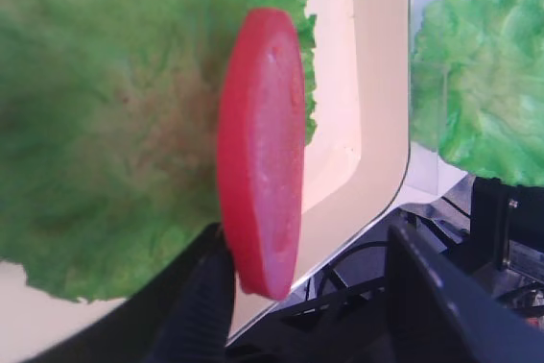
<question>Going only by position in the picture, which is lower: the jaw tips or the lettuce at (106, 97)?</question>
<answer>In the picture, the jaw tips appear lower than the lettuce at (106, 97).</answer>
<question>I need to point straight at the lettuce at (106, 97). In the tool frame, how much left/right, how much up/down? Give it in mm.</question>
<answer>You'd move 54 millimeters to the left and 33 millimeters up.</answer>
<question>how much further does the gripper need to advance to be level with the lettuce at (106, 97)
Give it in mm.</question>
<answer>Roughly 19 millimeters ahead of the tips.</answer>
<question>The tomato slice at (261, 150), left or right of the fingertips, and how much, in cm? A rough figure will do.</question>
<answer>Something like 1 centimeter to the left.</answer>
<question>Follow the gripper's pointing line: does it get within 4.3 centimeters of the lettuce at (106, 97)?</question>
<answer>no</answer>
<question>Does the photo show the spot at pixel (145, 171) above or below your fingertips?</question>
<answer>In the photo, the spot at pixel (145, 171) is above the fingertips.</answer>
